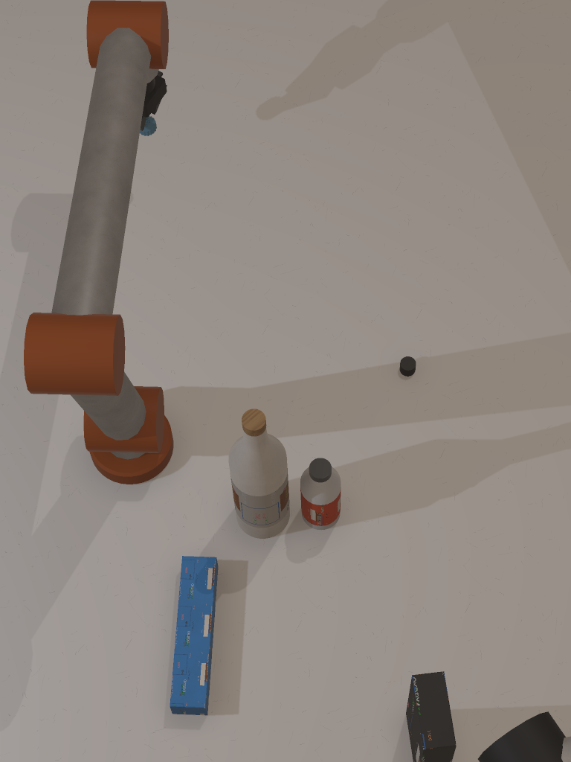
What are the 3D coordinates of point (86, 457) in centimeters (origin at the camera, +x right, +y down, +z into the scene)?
(-28.6, 10.9, 223.3)

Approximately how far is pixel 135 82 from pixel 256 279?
1.453 ft

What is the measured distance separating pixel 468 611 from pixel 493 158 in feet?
2.46

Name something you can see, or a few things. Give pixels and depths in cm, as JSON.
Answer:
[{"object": "box", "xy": [194, 636], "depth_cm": 206.6}]

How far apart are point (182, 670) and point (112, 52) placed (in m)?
0.82

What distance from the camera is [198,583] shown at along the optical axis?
6.892ft

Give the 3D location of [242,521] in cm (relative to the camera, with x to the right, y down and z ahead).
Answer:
(-6.0, 19.3, 214.2)

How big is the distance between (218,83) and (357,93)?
8.90 inches

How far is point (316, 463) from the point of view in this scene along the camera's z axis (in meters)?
2.06

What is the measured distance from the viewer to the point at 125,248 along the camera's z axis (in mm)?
2394

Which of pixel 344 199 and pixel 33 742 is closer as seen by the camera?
pixel 33 742

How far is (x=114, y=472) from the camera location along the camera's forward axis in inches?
86.00

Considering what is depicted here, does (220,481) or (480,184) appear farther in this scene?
(480,184)

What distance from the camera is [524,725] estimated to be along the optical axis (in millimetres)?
1693

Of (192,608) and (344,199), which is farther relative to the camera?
(344,199)

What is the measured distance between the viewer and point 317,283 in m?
2.36

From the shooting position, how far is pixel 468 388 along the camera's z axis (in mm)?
2268

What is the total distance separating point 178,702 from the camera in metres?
2.03
